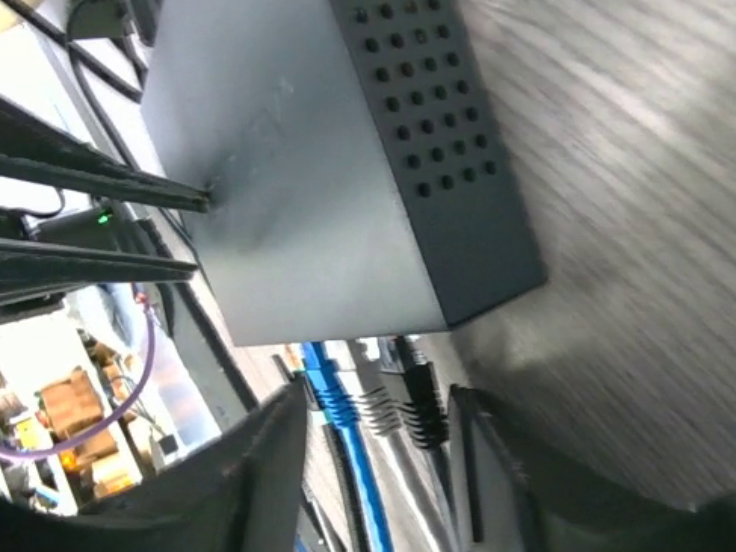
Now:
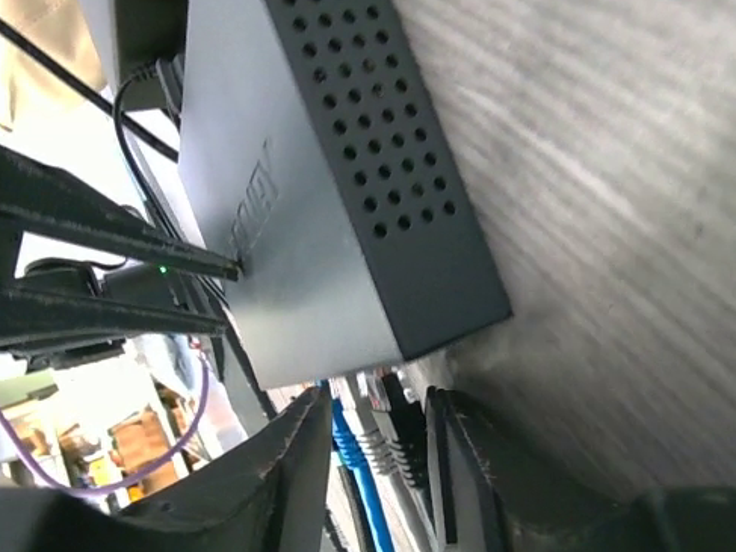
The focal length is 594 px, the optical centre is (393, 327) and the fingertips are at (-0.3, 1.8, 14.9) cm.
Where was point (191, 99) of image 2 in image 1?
[168, 30]
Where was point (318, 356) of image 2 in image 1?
[321, 317]
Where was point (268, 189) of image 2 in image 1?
[274, 137]
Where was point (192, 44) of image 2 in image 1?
out of view
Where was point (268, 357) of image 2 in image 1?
[247, 314]
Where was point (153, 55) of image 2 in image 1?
out of view
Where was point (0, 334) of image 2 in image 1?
out of view
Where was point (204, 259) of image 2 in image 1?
[172, 191]
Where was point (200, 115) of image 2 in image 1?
[178, 49]
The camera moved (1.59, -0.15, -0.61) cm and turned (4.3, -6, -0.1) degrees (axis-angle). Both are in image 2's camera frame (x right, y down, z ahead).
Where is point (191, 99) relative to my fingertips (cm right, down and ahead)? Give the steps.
Same point in image 1: (168, 30)
Lens distortion: small
Corrected for the turn = (168, 30) rotated by (-4.3, 6, 0.1) degrees = (243, 92)
Shift in x = 243 − 191 = 52 px
Pixels from centre = 243 − 393 = -150 px
Depth = (focal length × move right − pixels from centre × move ahead) ÷ shift = (594 × 1.59 − (-150) × (-0.61)) ÷ 52 = (944.46 − 91.5) ÷ 52 = 852.96 ÷ 52 = 16.4 cm
Right of the camera = (x − centre x) × depth ÷ focal length = (191 − 393) × 16.4 ÷ 594 = -5.6 cm
Down from the camera = (y − centre y) × depth ÷ focal length = (99 − 327) × 16.4 ÷ 594 = -6.3 cm
Offset = (right, down, depth) − fingertips = (-5.6, -6.3, 16.4) − (-0.3, 1.8, 14.9) = (-5.3, -8.1, 1.5) cm
Is that point where the fingertips would close? no
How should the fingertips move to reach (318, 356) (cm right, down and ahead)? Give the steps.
Same point in image 1: (321, 317)
Lens distortion: small
Corrected for the turn = (321, 317) rotated by (-4.3, 6, 0.1) degrees = (383, 362)
Shift in x = 383 − 318 = 65 px
Pixels from centre = 383 − 393 = -10 px
Depth = (focal length × move right − pixels from centre × move ahead) ÷ shift = (594 × 1.59 − (-10) × (-0.61)) ÷ 65 = (944.46 − 6.1) ÷ 65 = 938.36 ÷ 65 = 14.4 cm
Right of the camera = (x − centre x) × depth ÷ focal length = (318 − 393) × 14.4 ÷ 594 = -1.8 cm
Down from the camera = (y − centre y) × depth ÷ focal length = (356 − 327) × 14.4 ÷ 594 = 0.7 cm
Offset = (right, down, depth) − fingertips = (-1.8, 0.7, 14.4) − (-0.3, 1.8, 14.9) = (-1.5, -1.1, -0.5) cm
Is that point where the fingertips would close? maybe
